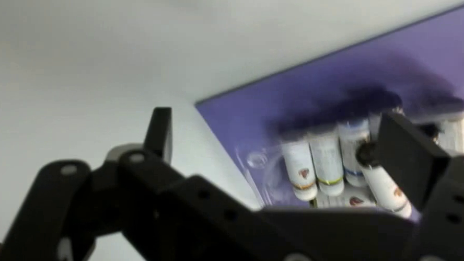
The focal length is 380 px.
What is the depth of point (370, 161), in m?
0.315
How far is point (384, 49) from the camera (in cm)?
28.2
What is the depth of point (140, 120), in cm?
36.2
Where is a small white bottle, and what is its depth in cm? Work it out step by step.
Pixel: (324, 144)
Opposite edges: (314, 163), (341, 159)
Size in pixels = √((341 − 314)² + (163 − 159)²) = 27 px
True size ≈ 2.2 cm
Distance from the camera = focal length × true size ÷ size in pixels = 380 × 2.2 ÷ 27 = 31.0 cm
